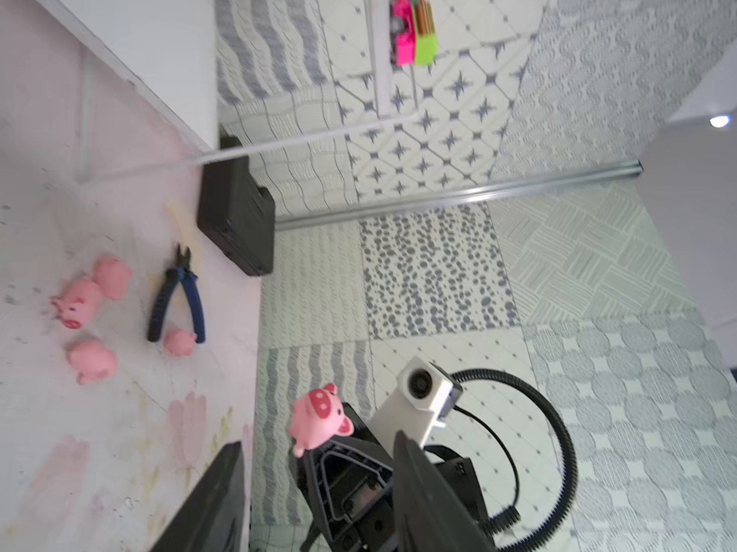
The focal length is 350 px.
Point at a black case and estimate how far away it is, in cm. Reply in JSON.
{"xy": [236, 209], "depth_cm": 61.4}
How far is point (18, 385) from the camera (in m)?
0.289
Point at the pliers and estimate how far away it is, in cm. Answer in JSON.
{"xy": [181, 276], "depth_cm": 50.1}
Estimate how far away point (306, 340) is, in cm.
88.8
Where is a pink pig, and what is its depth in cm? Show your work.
Pixel: (322, 421)
Endpoints: (287, 431), (342, 408)
Apparent span = √((342 - 287)² + (431 - 408)²) = 60 px
Physical span ≈ 3.5 cm
Distance = focal length × physical span / apparent span = 350 × 3.5 / 60 = 20.4 cm
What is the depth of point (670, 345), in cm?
69.1
